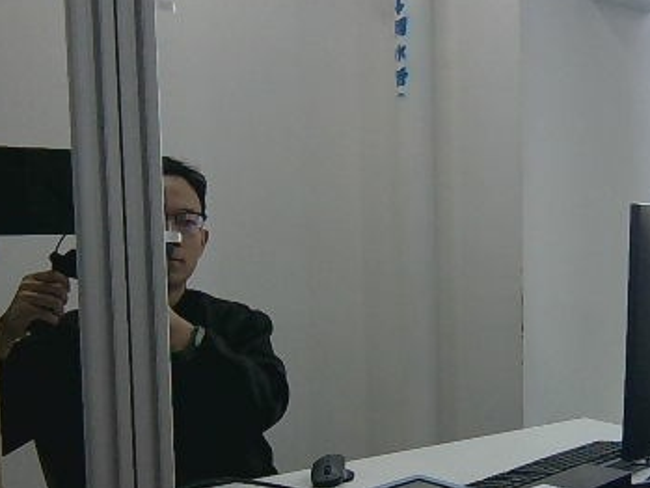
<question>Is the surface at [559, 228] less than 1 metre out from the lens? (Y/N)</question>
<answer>N</answer>
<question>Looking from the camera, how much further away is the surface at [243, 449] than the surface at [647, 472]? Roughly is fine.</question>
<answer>0.3 metres</answer>
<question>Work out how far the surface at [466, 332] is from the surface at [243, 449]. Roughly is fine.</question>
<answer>1.2 metres</answer>
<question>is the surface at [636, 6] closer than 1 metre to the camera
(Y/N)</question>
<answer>N</answer>
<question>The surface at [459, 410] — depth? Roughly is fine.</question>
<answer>2.7 metres</answer>
